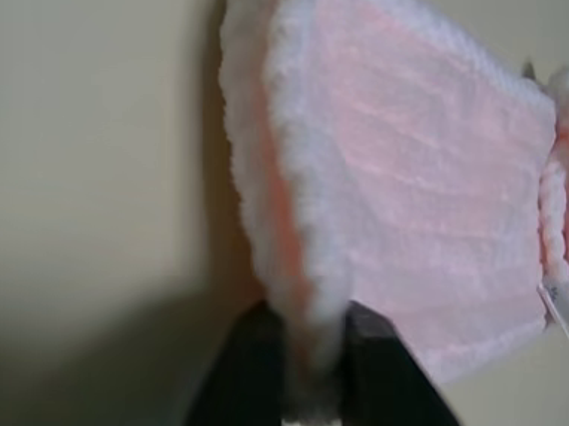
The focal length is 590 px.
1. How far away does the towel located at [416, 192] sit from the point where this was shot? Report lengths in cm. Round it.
16 cm.
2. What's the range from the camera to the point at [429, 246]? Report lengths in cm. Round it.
Its depth is about 17 cm.
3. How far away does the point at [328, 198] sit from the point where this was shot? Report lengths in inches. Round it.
4 in or so.
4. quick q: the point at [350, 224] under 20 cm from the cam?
yes
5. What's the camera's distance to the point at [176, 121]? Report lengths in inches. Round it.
I'd say 5 in.
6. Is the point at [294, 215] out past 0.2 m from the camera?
no
